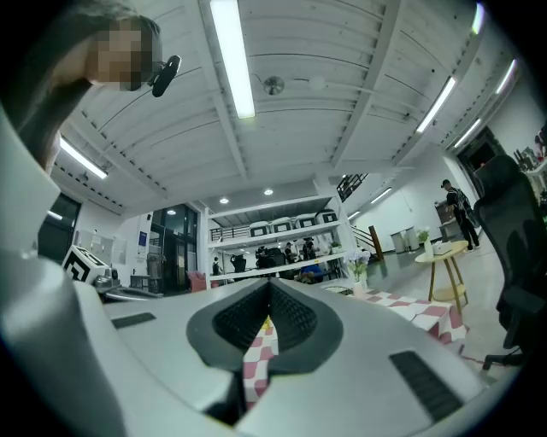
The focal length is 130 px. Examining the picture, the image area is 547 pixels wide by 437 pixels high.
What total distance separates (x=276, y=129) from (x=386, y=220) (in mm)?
4862

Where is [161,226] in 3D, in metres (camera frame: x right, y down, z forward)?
(-4.471, 0.418, 4.264)

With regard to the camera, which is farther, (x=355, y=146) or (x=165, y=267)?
(x=165, y=267)

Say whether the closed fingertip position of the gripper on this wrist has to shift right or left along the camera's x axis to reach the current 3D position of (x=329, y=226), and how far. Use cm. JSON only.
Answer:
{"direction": "right", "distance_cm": 77.8}

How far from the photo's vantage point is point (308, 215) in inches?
72.77

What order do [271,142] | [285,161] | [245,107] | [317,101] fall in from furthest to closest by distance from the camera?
[285,161] → [271,142] → [317,101] → [245,107]

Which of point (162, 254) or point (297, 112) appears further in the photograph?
point (162, 254)

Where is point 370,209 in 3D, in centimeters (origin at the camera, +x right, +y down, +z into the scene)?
(405.1, -27.8, 457.4)

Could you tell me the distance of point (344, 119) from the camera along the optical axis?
5.401 feet

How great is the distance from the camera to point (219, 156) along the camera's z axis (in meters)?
2.032

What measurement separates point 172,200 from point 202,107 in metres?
2.145

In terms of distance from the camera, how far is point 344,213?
65.31 inches

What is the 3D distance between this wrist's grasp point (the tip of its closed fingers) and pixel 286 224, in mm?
1705

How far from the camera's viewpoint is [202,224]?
645.8cm

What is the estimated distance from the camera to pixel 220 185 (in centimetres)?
253.8

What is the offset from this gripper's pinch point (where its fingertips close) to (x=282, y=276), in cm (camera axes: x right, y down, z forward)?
(22.8, 122.6, 249.8)

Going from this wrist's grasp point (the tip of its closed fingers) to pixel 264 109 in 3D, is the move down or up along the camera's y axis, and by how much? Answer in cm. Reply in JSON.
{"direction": "up", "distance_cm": 147.7}

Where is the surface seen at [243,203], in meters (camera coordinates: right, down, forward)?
(-1.306, -0.575, 5.733)

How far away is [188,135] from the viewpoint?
150.3cm

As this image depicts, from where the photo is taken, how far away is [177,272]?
4.507 meters

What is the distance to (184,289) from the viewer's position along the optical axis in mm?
4565

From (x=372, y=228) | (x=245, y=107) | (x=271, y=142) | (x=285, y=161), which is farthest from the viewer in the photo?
(x=372, y=228)

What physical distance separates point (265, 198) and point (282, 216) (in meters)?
3.429

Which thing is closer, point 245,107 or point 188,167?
point 245,107

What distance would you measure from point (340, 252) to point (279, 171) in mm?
1904

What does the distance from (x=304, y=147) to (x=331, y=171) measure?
0.818 meters

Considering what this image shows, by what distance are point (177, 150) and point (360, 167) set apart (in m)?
3.746
